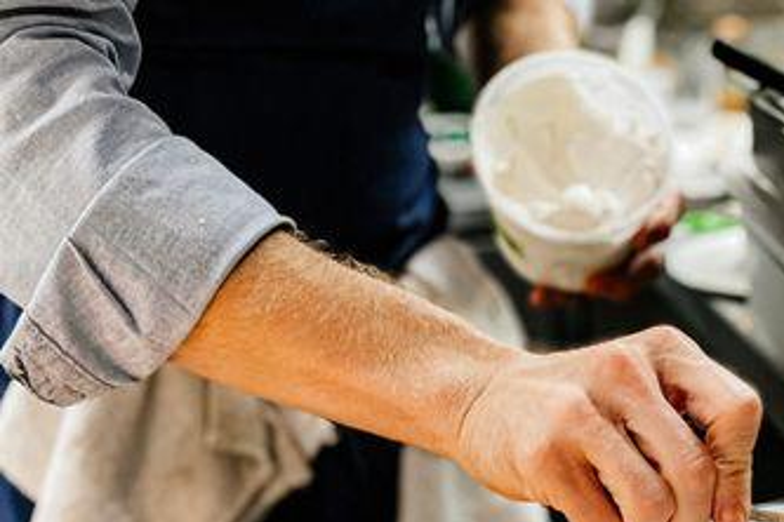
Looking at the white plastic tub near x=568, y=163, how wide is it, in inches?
4.6in
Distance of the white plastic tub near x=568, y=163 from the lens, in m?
1.196m
